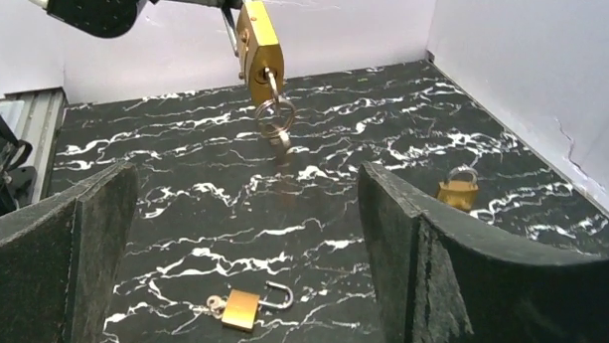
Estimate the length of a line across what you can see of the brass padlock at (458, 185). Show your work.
True span ≈ 4.2 cm
Edge pixels: (445, 180), (477, 193)
Span in the image = √((477 - 445)² + (193 - 180)²) = 35 px
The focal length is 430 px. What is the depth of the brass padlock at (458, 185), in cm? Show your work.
Depth = focal length · true span / span in the image = 430 · 4.2 / 35 = 51.6 cm
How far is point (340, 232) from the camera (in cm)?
52.9
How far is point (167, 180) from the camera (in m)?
0.60
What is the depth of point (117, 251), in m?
0.13
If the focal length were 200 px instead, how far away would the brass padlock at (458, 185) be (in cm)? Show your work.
Depth = focal length · true span / span in the image = 200 · 4.2 / 35 = 24.0 cm
